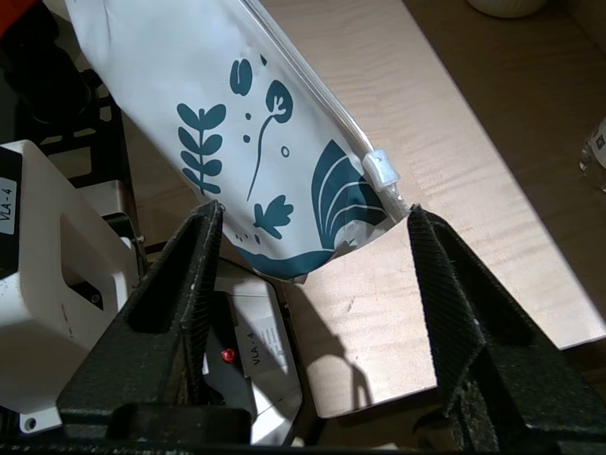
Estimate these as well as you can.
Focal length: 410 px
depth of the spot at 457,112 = 38.1 cm.
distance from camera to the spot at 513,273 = 31.0 cm.
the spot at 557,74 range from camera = 39.8 cm.
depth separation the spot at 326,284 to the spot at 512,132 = 5.7 cm.
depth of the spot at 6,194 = 24.2 cm.
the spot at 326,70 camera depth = 41.2 cm.
